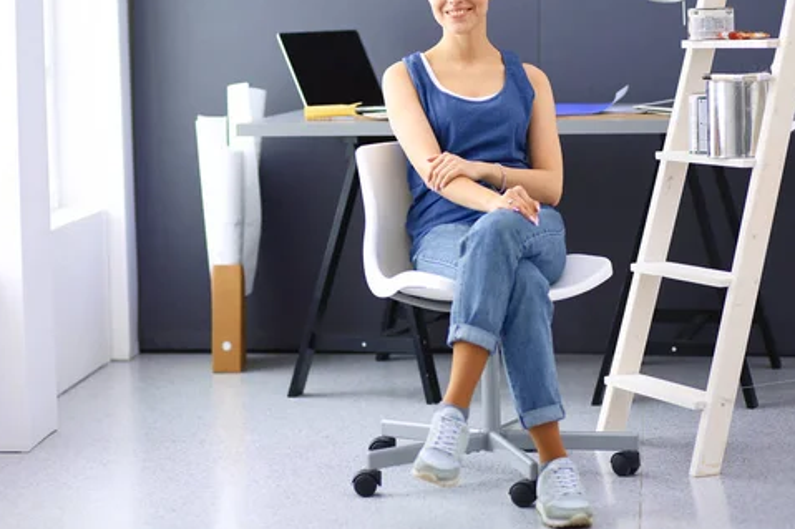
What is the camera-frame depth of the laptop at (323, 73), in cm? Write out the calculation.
Edge pixels: (278, 34), (381, 107)
Physical span parallel to the image plane ≈ 39.0 cm
Span in pixels = √((381 − 278)² + (107 − 34)²) = 126 px
Focal length ≈ 1600 px
Depth = focal length × physical span ÷ span in pixels = 1600 × 39.0 ÷ 126 = 495.2 cm
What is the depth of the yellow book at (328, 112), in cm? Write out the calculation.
Edge pixels: (303, 113), (357, 110)
Physical span parallel to the image plane ≈ 16.0 cm
Span in pixels = √((357 − 303)² + (113 − 110)²) = 54 px
Depth = focal length × physical span ÷ span in pixels = 1600 × 16.0 ÷ 54 = 474.1 cm
